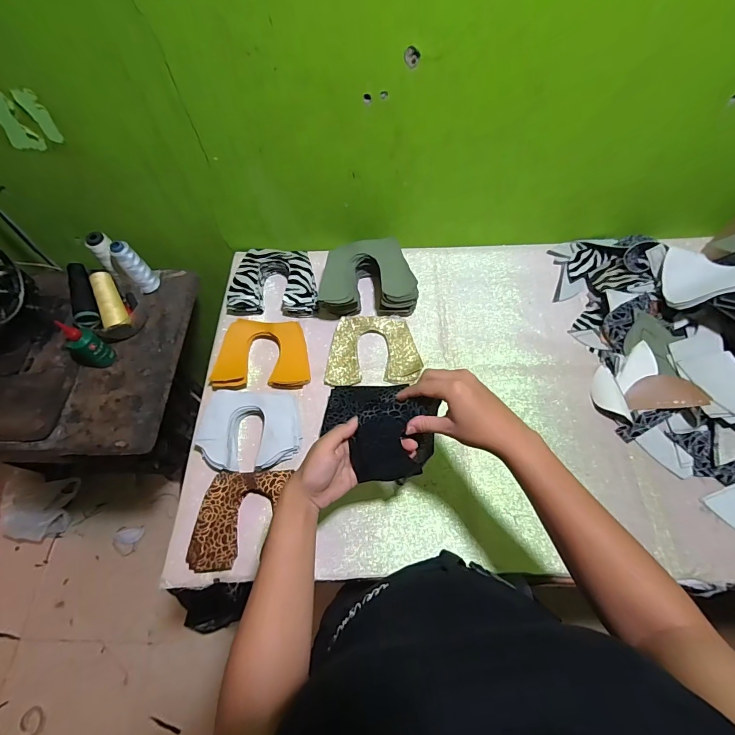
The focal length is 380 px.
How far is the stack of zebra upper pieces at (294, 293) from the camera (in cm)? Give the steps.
Endpoints: (226, 292), (317, 292)
True size ≈ 17.4 cm
Size in pixels = 317 - 226 = 91 px
Distance from the camera = focal length * true size / size in pixels = 380 * 17.4 / 91 = 72.7 cm
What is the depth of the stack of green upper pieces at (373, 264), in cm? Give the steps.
Endpoints: (319, 282), (418, 282)
True size ≈ 18.2 cm
Size in pixels = 418 - 319 = 99 px
Distance from the camera = focal length * true size / size in pixels = 380 * 18.2 / 99 = 69.9 cm
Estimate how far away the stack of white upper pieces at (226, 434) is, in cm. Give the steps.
Endpoints: (193, 437), (301, 436)
True size ≈ 17.0 cm
Size in pixels = sqrt((301 - 193)^2 + (437 - 436)^2) = 108 px
Distance from the camera = focal length * true size / size in pixels = 380 * 17.0 / 108 = 59.8 cm
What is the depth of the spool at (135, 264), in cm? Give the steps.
Endpoints: (112, 241), (156, 290)
True size ≈ 12.5 cm
Size in pixels = sqrt((156 - 112)^2 + (290 - 241)^2) = 66 px
Distance from the camera = focal length * true size / size in pixels = 380 * 12.5 / 66 = 72.0 cm
